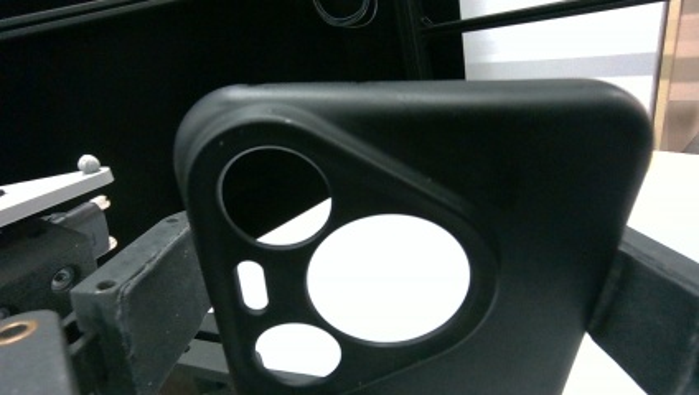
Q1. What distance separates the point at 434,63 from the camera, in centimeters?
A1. around 145.5cm

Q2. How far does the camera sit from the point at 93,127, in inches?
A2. around 39.4in

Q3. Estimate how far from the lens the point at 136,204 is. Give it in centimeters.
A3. around 110.8cm

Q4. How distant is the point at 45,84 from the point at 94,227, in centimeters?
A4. around 109.7cm

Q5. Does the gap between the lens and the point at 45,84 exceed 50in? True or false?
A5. false

